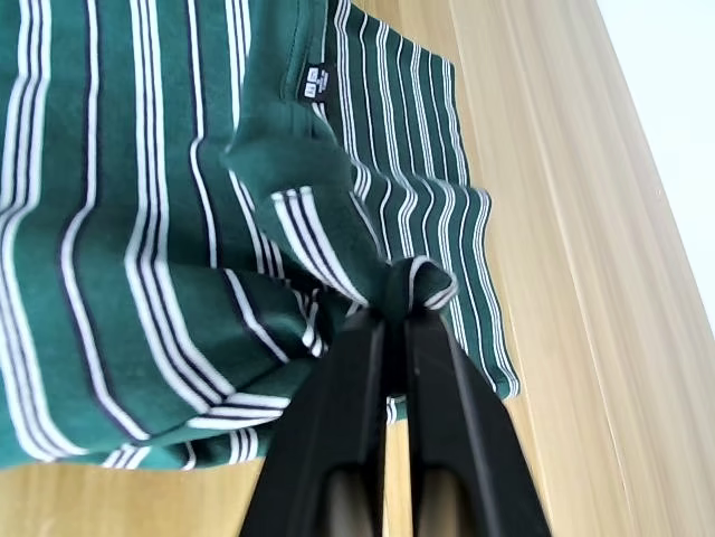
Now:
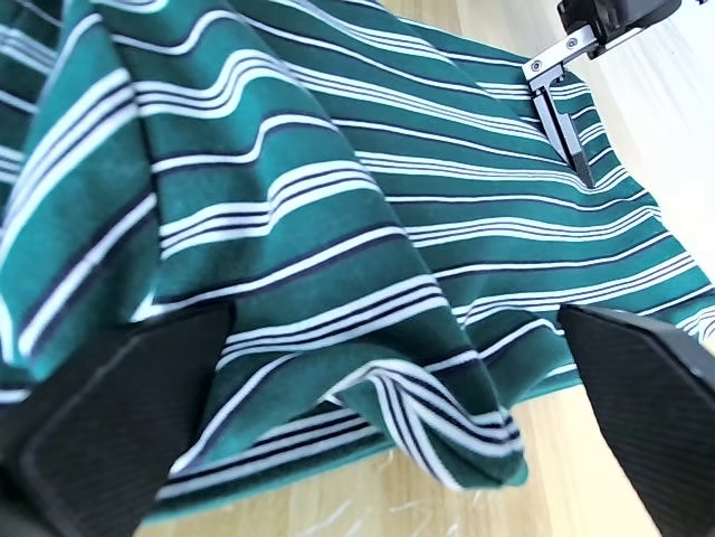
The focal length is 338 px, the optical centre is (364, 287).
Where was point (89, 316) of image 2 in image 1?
out of view
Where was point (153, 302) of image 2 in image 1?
out of view
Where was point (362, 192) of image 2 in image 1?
moved
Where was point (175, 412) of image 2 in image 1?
on the gripper
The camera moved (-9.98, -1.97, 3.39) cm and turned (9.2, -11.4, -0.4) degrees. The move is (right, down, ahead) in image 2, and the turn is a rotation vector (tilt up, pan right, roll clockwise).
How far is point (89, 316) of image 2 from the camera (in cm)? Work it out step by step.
In image 1: out of view, so can't triangulate
Depth: about 9.5 cm
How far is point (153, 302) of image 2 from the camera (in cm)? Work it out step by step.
In image 1: out of view, so can't triangulate
Depth: about 10.4 cm
